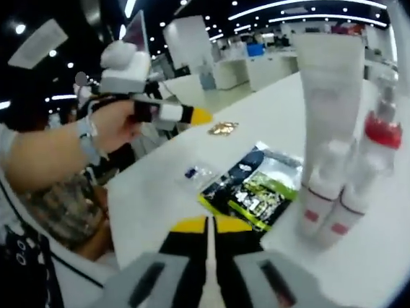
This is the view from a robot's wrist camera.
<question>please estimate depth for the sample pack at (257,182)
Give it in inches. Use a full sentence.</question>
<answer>The sample pack at (257,182) appears at a camera distance of 8.3 in.</answer>
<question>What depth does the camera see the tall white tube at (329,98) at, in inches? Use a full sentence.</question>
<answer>Seen from the camera, the tall white tube at (329,98) lies at a depth of 3.1 in.</answer>
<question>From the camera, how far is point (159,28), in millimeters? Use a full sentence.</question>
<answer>Point (159,28) has a depth from the camera of 3174 mm.</answer>
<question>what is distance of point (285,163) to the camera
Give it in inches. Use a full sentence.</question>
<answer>The camera is separated from point (285,163) by 8.6 in.</answer>
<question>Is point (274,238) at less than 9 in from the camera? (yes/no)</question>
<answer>yes</answer>
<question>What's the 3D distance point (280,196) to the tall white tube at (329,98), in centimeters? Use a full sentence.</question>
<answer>From point (280,196) to the tall white tube at (329,98) it is 14.1 cm.</answer>
